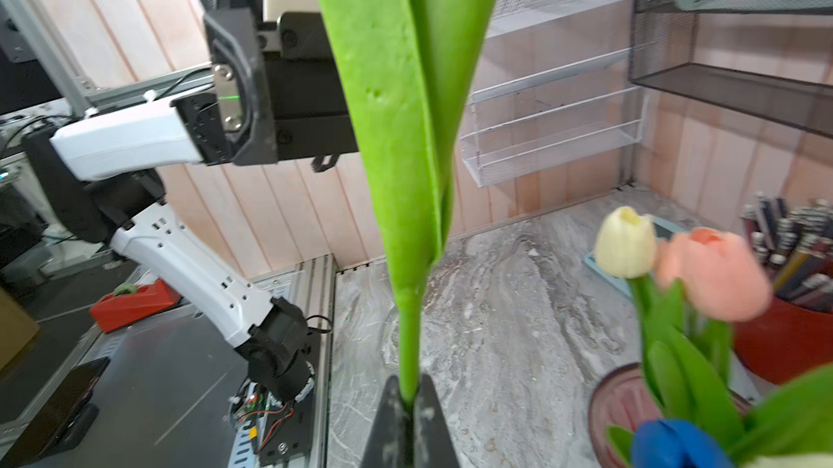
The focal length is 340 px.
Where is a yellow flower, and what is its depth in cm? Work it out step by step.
Pixel: (627, 237)
Opposite edges: (616, 276), (637, 214)
Apparent size = sqrt((637 - 616)^2 + (276 - 214)^2) = 65 px
True size: about 4.0 cm
Depth = focal length * true size / apparent size = 340 * 4.0 / 65 = 20.9 cm
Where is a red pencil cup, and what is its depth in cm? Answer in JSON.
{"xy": [793, 339], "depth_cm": 36.2}
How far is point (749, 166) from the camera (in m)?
0.57
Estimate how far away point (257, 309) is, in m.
0.45
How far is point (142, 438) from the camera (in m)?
0.52
